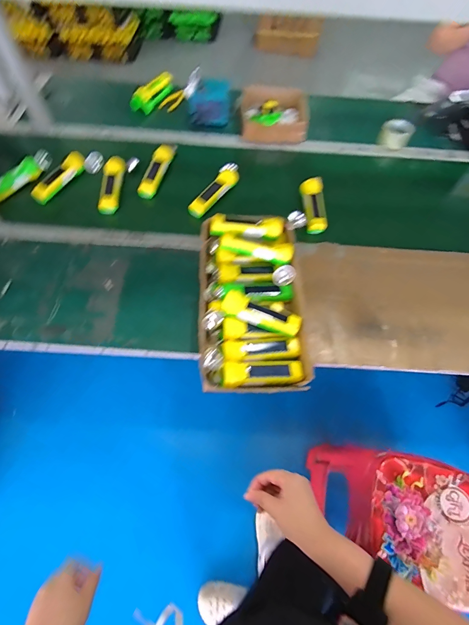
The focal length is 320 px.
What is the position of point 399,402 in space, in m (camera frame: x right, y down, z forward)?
(0.692, 0.379, 1.360)

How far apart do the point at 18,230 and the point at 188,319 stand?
20.03 inches

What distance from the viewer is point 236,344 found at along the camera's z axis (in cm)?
68.9

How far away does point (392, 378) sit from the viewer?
133.9 centimetres

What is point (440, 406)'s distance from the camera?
53.74 inches

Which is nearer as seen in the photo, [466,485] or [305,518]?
[305,518]

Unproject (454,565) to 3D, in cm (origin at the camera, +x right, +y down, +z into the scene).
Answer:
(48.8, 56.2, 71.9)

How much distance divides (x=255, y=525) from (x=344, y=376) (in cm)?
64.8

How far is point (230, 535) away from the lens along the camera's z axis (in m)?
1.241

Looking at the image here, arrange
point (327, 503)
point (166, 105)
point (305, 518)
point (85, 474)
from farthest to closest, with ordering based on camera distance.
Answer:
1. point (85, 474)
2. point (166, 105)
3. point (327, 503)
4. point (305, 518)

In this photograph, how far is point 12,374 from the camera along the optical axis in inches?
54.00

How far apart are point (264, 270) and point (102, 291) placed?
15.35 inches

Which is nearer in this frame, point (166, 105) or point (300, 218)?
point (300, 218)

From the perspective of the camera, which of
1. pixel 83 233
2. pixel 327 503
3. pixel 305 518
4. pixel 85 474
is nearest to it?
pixel 305 518

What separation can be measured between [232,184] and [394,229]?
1.597 feet

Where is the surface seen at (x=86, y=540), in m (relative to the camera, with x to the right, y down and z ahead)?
(-0.631, 0.971, 1.381)

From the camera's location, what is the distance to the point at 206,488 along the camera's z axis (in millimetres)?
1364

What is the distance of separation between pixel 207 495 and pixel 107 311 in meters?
0.987

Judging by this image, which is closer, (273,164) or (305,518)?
(305,518)

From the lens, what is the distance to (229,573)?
1167 mm

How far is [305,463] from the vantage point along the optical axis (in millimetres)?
1256

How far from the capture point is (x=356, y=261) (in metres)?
0.833

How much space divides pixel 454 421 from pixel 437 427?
2.73 inches
